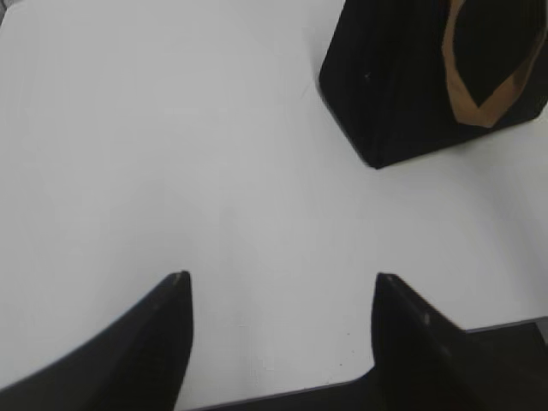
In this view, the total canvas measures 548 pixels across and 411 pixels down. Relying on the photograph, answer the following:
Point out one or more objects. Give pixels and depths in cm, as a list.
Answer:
- bag (402, 85): 41.0 cm

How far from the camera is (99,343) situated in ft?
0.266

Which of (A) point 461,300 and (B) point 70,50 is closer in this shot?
(A) point 461,300

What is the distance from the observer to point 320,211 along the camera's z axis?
1.482 feet

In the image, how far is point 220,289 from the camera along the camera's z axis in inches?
15.61

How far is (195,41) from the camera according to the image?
603mm

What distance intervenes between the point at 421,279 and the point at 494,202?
0.137 meters

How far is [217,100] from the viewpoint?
539 millimetres

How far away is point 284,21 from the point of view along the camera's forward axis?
0.641m

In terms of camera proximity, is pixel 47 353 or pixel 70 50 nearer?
pixel 47 353

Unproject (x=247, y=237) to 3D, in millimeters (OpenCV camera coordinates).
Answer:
(-27, 47, 430)

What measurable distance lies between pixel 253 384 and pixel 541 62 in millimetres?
438

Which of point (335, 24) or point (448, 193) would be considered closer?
point (448, 193)

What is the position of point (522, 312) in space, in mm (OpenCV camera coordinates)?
(232, 114, 397)

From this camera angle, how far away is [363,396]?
34.8 centimetres

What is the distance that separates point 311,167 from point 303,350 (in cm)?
20.4

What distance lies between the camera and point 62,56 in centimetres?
57.0

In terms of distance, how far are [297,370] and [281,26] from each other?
0.486 m
